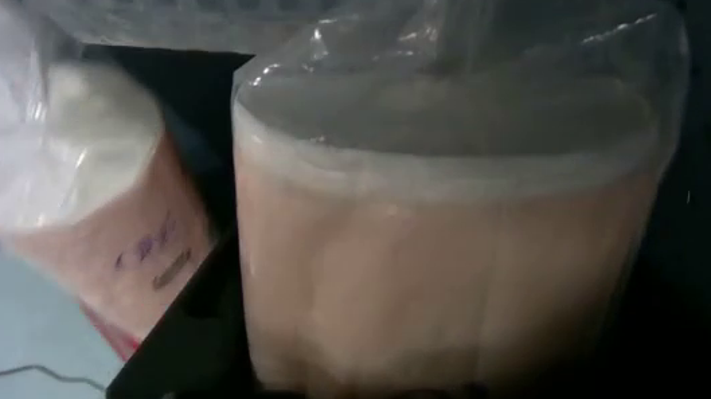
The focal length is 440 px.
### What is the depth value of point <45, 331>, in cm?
It's about 125.5 centimetres away.

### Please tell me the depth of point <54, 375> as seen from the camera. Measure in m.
Maybe 1.218 metres.

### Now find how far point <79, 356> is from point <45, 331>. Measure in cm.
roughly 12.5 centimetres

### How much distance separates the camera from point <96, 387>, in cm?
120.7 centimetres or so.

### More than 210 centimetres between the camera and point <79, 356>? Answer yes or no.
no

